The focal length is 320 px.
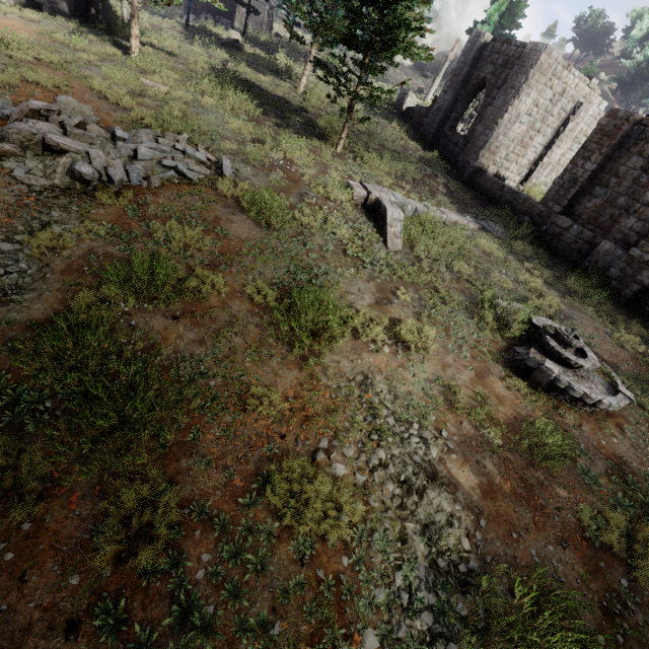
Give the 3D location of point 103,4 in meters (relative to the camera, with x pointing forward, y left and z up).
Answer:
(17.14, 11.65, 16.90)

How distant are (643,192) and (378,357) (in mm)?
14073

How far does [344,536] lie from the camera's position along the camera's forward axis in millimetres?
4758

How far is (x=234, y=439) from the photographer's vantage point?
5.45 meters

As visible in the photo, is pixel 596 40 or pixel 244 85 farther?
pixel 596 40

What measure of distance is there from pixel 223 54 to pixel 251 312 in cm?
2367

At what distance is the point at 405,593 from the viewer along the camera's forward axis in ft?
14.8

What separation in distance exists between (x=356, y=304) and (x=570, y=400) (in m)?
5.87

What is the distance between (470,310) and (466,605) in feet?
24.9

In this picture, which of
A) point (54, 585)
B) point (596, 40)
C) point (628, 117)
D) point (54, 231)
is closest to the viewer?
point (54, 585)

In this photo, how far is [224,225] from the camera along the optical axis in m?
8.95

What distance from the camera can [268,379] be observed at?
6.44 meters

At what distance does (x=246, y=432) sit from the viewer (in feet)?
18.3

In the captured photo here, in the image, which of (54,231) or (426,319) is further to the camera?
(426,319)

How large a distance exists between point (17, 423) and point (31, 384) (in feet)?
1.82

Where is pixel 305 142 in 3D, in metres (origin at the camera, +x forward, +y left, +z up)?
(14.79, 0.85, 8.30)

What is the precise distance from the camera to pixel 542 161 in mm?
20797

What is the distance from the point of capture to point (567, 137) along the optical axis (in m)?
20.2

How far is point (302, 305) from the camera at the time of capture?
294 inches

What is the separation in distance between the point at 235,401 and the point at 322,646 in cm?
355

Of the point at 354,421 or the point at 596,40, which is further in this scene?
the point at 596,40

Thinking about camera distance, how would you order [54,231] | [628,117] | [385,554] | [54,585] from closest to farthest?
[54,585]
[385,554]
[54,231]
[628,117]

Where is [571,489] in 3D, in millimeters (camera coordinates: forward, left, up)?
(6426, -4890, -3263)
